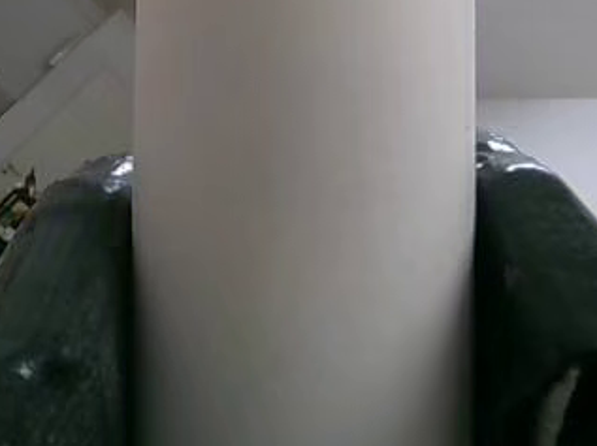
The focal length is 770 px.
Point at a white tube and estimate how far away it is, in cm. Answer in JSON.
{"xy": [306, 102], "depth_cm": 6.5}
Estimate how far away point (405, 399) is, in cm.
6.6
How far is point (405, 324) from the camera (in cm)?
6.6
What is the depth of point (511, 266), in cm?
6.6
